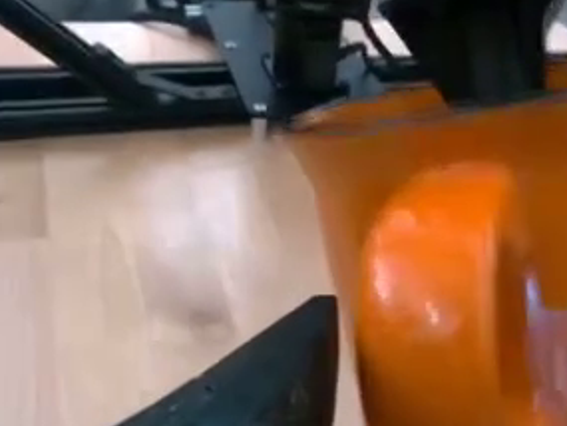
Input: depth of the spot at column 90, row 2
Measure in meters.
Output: I'd say 2.509 meters.
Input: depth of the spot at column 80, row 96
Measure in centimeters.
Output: Around 53.5 centimeters.
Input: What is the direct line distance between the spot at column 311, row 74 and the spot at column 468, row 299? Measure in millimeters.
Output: That's roughly 466 millimeters.
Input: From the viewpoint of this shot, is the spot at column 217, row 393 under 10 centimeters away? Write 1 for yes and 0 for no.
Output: 1
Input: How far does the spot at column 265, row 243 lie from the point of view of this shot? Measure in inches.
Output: Its depth is about 17.3 inches.
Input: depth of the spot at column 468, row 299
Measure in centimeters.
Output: About 9.2 centimeters from the camera.
